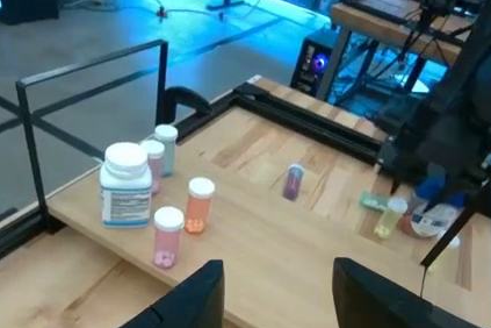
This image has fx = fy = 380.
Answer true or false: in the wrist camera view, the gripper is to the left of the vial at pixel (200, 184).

False

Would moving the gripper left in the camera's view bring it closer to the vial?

Yes

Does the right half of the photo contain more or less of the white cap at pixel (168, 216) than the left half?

Less

